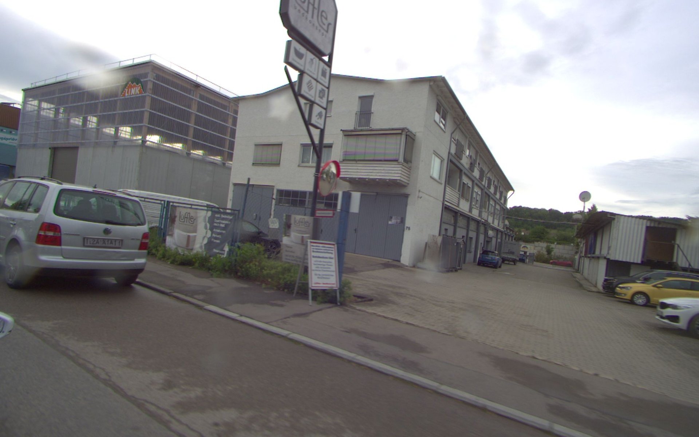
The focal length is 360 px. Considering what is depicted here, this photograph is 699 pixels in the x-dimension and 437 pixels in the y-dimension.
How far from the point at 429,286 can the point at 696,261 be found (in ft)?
57.6

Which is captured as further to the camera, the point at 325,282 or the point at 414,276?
the point at 414,276

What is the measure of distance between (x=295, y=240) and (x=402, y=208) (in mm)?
12090

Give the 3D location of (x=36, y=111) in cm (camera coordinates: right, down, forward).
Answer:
(-3535, -1260, 4044)

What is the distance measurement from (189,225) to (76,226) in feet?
13.8

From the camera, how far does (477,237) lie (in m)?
34.9

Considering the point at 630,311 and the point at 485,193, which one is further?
the point at 485,193

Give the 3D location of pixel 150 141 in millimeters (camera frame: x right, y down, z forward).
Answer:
(-16665, -6919, 29846)

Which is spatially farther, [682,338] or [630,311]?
[630,311]

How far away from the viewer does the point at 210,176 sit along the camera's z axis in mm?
35208

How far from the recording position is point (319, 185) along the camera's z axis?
25.3 feet

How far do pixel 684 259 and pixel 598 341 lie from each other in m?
18.5

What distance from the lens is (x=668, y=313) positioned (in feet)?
31.6

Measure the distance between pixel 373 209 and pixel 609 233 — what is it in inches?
640

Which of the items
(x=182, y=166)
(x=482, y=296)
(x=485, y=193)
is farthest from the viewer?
(x=485, y=193)

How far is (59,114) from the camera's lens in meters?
38.5

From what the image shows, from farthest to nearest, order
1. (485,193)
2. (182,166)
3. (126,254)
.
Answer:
(485,193) → (182,166) → (126,254)

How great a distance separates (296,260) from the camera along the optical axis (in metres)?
7.60

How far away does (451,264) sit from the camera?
67.1ft

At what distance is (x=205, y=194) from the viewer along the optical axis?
34997 millimetres

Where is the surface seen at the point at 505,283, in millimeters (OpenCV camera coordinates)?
(8033, 2751, 18720)

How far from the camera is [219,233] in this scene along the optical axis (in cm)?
890

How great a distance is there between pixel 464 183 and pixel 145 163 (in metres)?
26.2
